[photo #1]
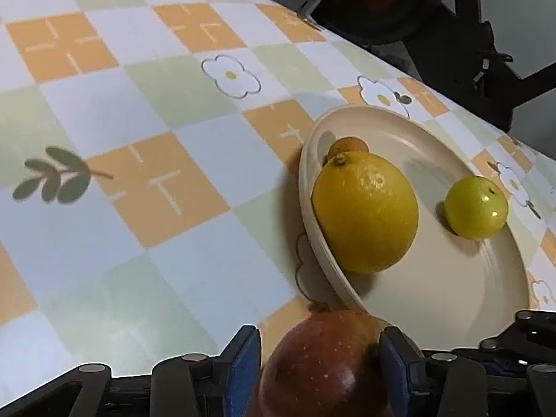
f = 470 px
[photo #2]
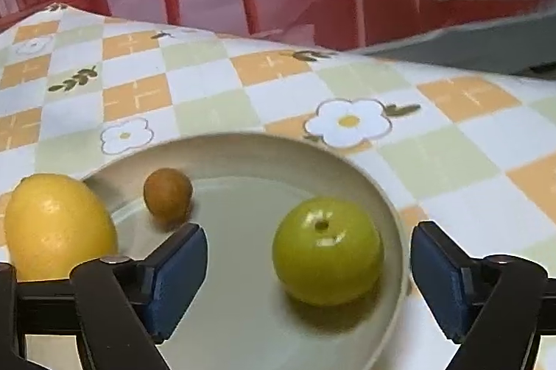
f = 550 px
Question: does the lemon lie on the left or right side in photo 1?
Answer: Right

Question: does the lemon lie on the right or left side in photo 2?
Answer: Left

